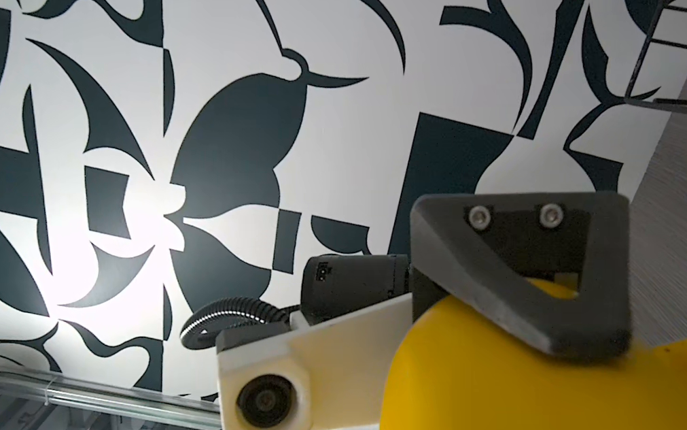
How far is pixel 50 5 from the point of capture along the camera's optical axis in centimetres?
61.5

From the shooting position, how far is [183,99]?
2.060ft

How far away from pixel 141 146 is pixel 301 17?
0.265m

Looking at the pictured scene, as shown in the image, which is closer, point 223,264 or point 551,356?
point 551,356

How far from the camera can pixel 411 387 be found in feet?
0.321

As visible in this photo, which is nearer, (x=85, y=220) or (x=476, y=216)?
(x=476, y=216)

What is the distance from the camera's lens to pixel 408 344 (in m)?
0.116

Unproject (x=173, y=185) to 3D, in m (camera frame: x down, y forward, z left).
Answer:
(-0.033, 0.662, 0.229)

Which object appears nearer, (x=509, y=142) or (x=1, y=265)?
(x=509, y=142)

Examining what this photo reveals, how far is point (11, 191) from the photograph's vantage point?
0.688 m

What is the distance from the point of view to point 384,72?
59.0 centimetres

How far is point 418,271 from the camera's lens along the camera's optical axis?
0.143 metres

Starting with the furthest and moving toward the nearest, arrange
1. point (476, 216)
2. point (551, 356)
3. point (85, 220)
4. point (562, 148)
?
point (85, 220) → point (562, 148) → point (476, 216) → point (551, 356)

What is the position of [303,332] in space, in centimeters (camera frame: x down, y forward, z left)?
(4.0, 16.2, 1.4)

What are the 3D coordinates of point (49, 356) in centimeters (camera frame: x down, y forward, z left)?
(21.9, 76.6, 47.3)

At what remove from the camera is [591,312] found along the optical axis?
84 millimetres

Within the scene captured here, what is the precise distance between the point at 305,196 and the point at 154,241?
23.1 centimetres

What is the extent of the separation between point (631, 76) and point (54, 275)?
833mm

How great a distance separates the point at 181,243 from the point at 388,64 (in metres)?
0.372

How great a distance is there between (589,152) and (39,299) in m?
0.826

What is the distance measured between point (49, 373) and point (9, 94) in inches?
16.14

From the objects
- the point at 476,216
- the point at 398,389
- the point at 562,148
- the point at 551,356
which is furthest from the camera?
the point at 562,148

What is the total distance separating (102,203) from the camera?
2.233 ft
